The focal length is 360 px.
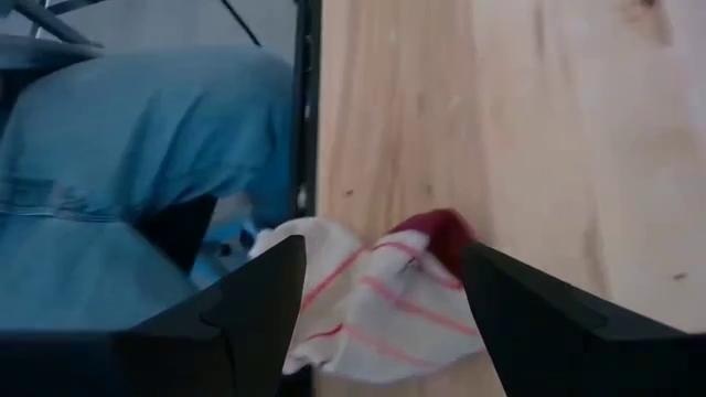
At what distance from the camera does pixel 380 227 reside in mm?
201

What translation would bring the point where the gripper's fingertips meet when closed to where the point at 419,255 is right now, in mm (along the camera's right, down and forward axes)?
(20, 6, 51)

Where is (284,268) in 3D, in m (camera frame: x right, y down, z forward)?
(-0.015, 0.016, 0.081)

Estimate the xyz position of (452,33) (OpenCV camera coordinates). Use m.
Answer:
(0.061, -0.101, 0.215)

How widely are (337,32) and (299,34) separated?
30 millimetres

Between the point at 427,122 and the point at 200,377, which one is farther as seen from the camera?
the point at 427,122

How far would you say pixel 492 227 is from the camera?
0.181 metres

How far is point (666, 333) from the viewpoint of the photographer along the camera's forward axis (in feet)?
0.186

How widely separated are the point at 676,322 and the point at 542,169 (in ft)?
0.274

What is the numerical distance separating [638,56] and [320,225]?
0.599 ft

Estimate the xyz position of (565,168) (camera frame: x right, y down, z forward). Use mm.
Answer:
(106, -16, 176)

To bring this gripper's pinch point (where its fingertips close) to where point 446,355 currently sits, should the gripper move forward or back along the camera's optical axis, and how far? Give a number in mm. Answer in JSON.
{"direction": "forward", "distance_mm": 49}

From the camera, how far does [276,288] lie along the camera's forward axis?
7.5 centimetres

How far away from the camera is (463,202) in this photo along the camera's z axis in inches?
7.43

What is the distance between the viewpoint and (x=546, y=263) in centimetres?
16.8

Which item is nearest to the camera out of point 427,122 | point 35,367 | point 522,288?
point 35,367

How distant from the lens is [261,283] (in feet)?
0.234

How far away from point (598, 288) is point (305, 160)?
170 mm

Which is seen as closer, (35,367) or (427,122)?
(35,367)

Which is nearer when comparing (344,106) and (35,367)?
(35,367)

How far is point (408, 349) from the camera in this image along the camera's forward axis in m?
0.159

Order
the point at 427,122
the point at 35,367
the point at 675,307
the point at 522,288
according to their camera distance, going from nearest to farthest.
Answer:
the point at 35,367
the point at 522,288
the point at 675,307
the point at 427,122

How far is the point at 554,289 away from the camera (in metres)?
0.071

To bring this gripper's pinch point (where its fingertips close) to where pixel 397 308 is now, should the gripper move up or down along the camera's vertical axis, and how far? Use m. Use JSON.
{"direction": "down", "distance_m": 0.030}

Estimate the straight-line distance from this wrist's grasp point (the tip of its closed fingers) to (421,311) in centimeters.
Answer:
6.3

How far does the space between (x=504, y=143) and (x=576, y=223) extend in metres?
0.052

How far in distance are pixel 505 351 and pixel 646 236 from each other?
124 millimetres
